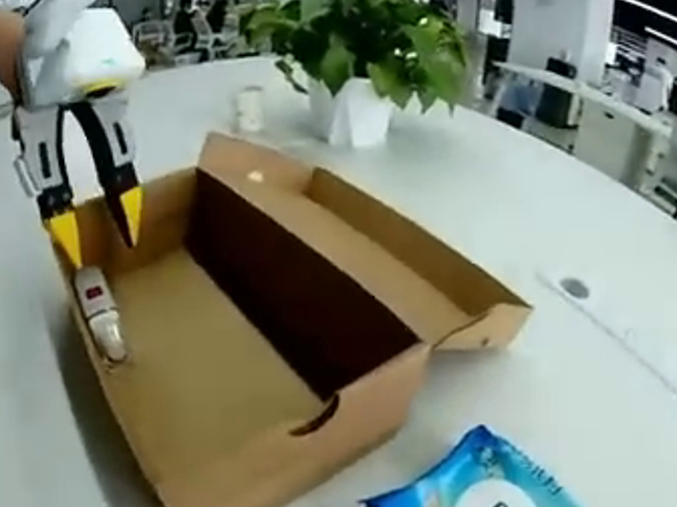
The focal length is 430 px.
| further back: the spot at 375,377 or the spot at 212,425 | The spot at 212,425. |
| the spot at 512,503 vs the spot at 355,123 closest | The spot at 512,503. |
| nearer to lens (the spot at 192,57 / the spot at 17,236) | The spot at 17,236. |
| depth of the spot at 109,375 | 11 in. |
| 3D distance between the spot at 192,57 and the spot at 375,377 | 225 in. |
